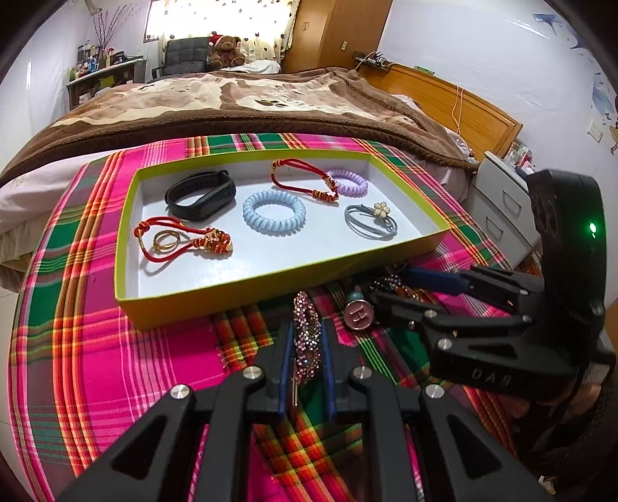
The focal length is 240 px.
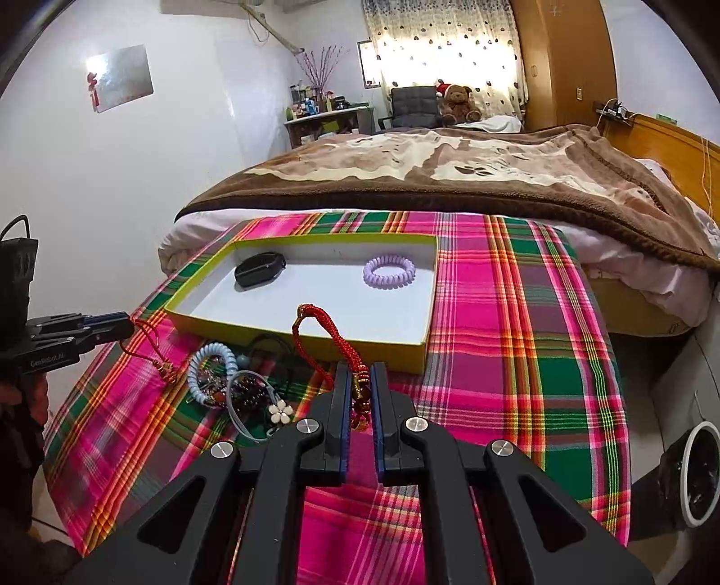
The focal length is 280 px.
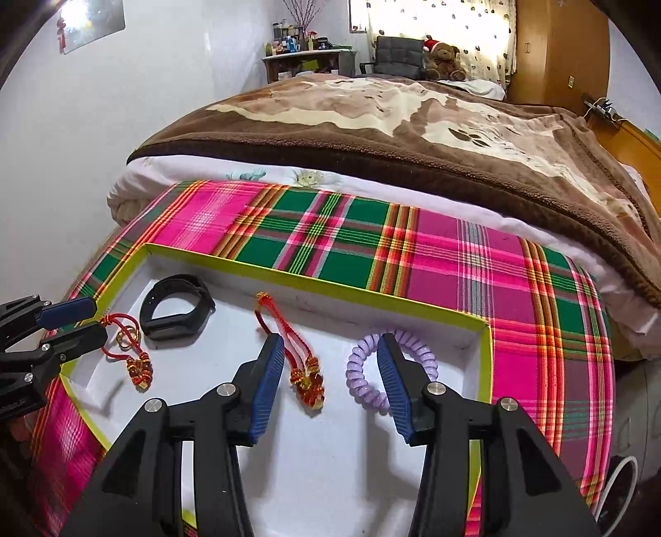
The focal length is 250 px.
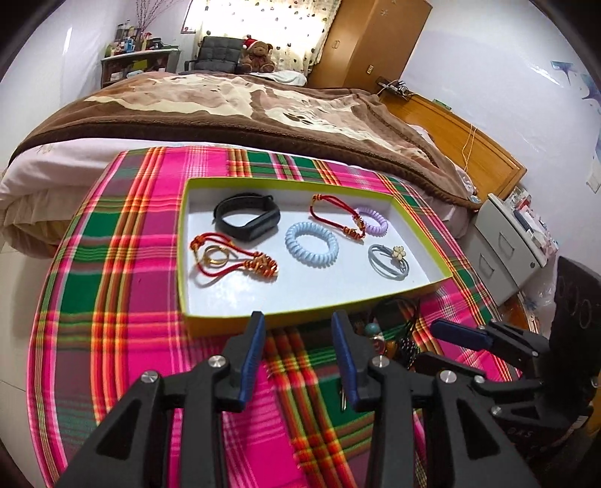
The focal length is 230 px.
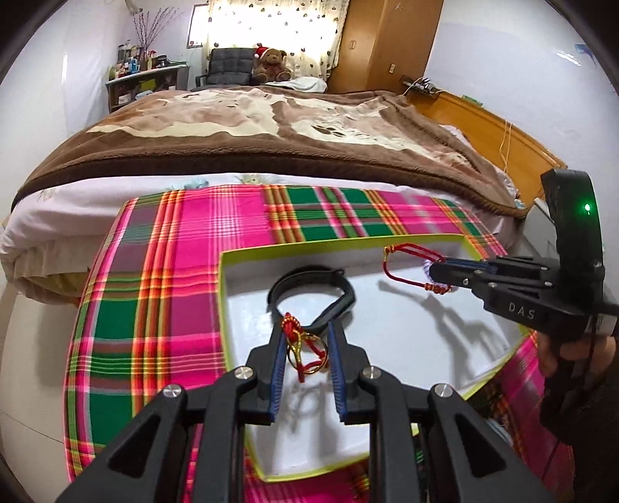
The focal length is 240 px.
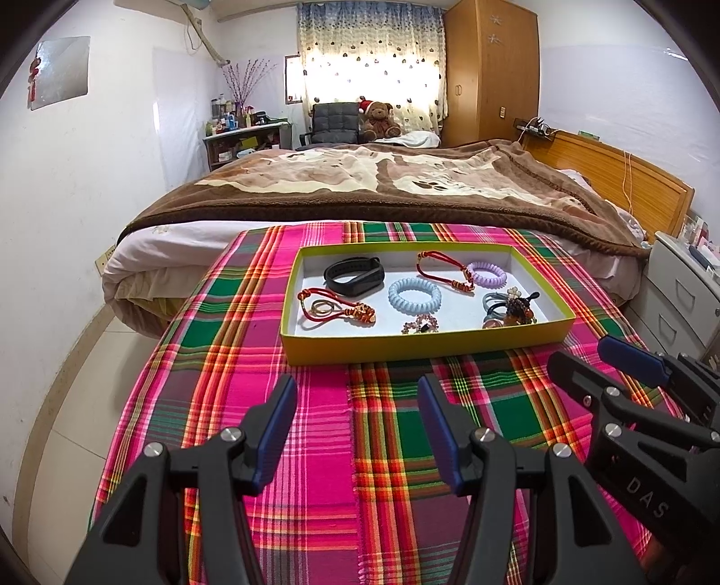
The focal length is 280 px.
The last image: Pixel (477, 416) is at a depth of eighteen centimetres.
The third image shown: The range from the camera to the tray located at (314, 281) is fifteen centimetres.
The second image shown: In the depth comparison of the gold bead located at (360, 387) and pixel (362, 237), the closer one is the gold bead located at (360, 387).
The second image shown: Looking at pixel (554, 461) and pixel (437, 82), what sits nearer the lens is pixel (554, 461).
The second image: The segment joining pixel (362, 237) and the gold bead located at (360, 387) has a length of twenty-two centimetres.
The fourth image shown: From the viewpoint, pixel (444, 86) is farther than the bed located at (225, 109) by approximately fifty-two centimetres.
